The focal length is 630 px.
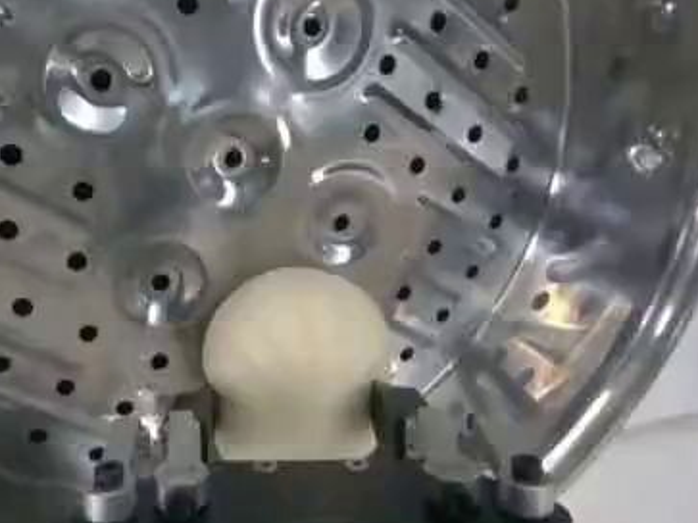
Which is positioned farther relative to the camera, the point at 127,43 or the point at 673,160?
the point at 673,160

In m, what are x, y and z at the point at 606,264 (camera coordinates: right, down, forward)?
(0.095, 0.001, 0.248)

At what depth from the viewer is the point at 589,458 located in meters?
0.232

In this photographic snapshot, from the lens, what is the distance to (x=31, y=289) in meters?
0.200

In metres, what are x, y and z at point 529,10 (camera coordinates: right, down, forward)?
(0.067, -0.095, 0.246)

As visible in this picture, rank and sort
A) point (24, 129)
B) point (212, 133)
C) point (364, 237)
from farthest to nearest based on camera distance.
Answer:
point (364, 237)
point (212, 133)
point (24, 129)

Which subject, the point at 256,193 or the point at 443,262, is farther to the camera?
the point at 443,262

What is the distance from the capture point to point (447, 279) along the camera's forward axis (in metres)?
0.275

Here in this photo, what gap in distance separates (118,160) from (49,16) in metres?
0.048

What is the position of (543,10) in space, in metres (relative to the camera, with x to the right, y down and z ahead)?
(0.073, -0.096, 0.248)

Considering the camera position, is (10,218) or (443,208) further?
(443,208)

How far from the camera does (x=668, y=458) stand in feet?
1.959

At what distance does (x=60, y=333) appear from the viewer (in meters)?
0.209

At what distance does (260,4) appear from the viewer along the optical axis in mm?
199

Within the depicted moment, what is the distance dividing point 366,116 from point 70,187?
0.107 meters

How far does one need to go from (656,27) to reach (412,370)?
0.518ft

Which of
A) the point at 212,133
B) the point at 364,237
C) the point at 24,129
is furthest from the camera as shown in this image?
the point at 364,237

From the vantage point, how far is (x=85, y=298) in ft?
0.684

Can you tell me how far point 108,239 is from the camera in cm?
20.5

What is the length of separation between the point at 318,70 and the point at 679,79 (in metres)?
0.119

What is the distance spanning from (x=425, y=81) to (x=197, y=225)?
0.100m

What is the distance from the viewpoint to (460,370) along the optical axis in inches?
11.16

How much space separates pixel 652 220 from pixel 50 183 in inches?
8.10
